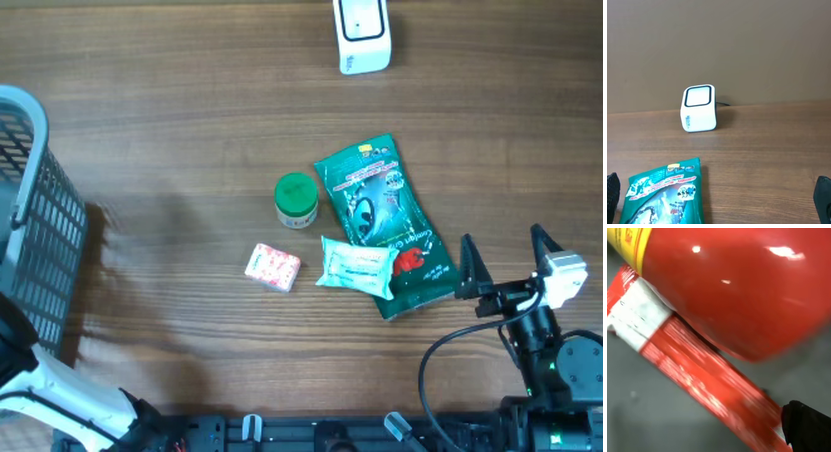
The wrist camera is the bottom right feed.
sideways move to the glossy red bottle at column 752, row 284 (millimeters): right: 17
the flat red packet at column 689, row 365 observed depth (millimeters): 103
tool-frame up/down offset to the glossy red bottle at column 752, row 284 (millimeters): up: 63
